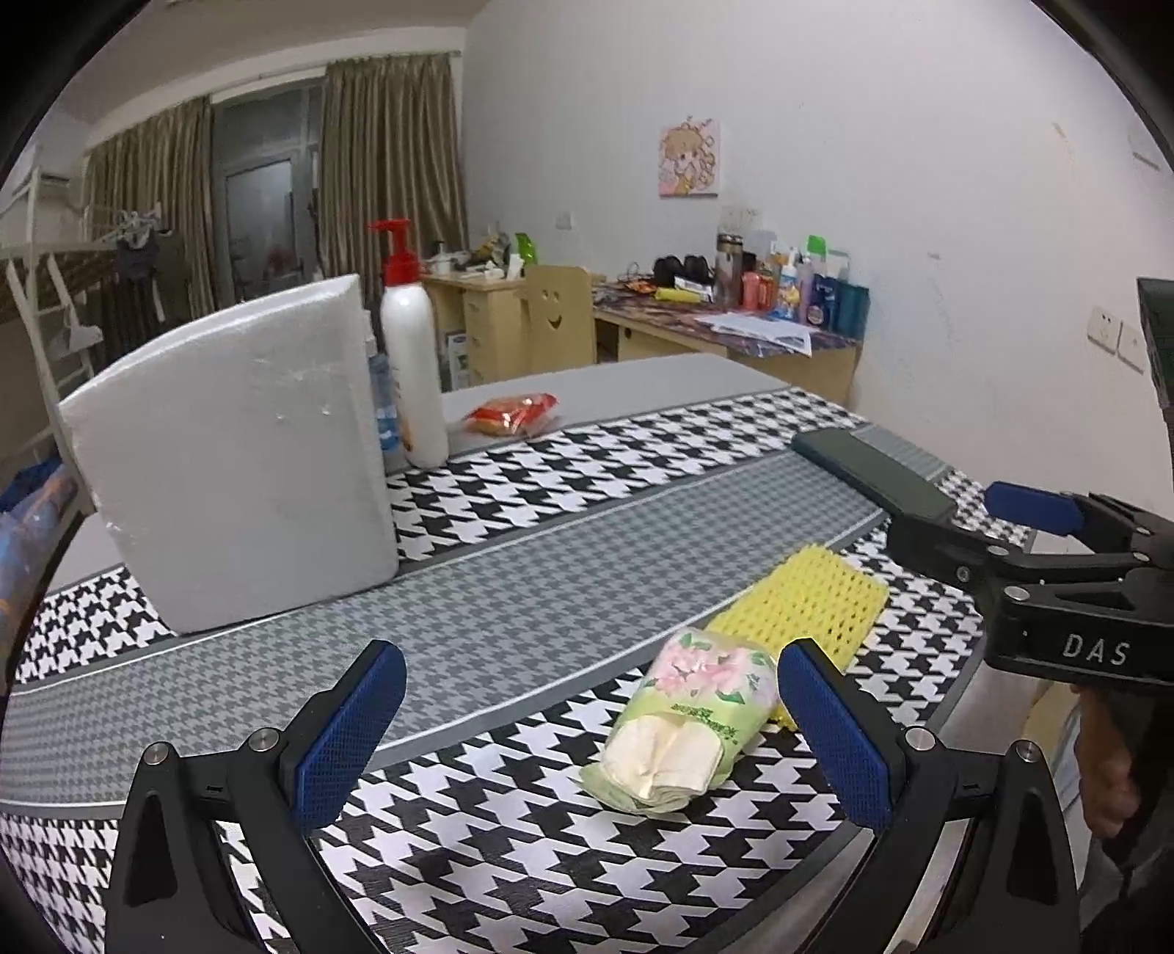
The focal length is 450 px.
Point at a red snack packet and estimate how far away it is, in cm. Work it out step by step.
Pixel: (514, 412)
Edge pixels: (466, 423), (551, 411)
Span in pixels = sqrt((551 - 466)^2 + (423 - 411)^2) = 86 px
Real span ≈ 7.9 cm
Depth = focal length * real span / span in pixels = 450 * 7.9 / 86 = 41.3 cm
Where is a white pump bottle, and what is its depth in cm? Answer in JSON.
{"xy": [412, 366], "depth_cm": 29.8}
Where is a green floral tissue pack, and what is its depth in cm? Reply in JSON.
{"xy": [687, 723], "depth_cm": 14.0}
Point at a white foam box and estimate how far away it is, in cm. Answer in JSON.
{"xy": [235, 454], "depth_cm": 15.9}
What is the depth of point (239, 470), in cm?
16.4
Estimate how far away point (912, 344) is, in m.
0.865
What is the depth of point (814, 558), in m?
0.238
